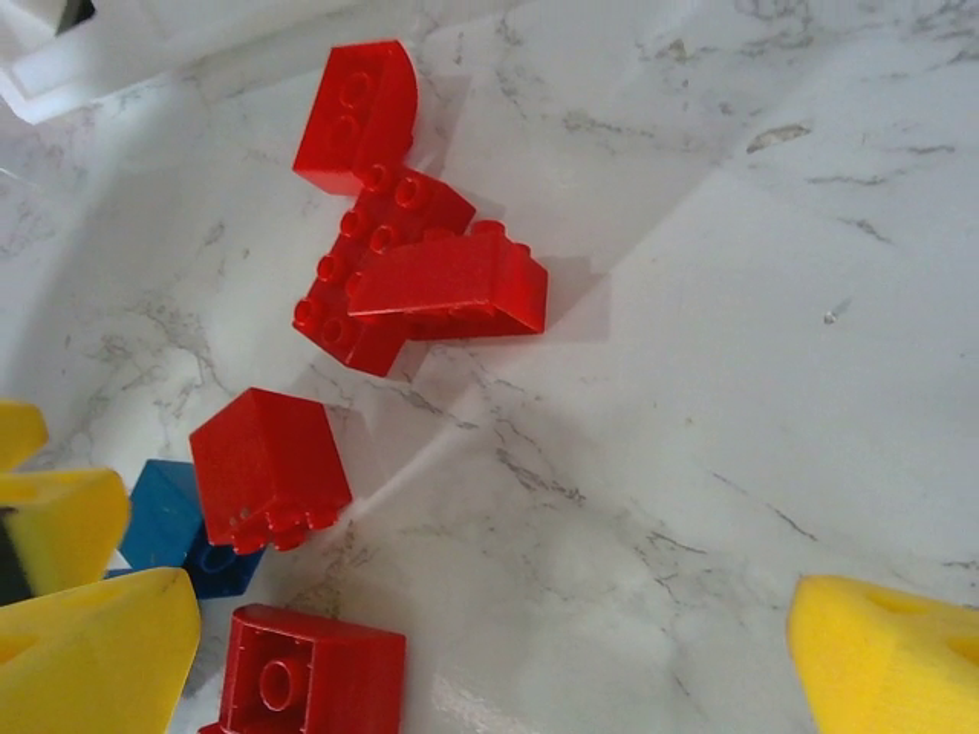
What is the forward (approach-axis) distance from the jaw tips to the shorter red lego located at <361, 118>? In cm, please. 15.0
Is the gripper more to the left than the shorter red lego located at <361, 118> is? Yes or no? No
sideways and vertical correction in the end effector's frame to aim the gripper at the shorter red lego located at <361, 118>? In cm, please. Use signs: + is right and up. -4.5, 6.5
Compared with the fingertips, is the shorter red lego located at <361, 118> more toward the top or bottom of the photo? Top
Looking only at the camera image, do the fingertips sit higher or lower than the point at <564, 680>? Higher
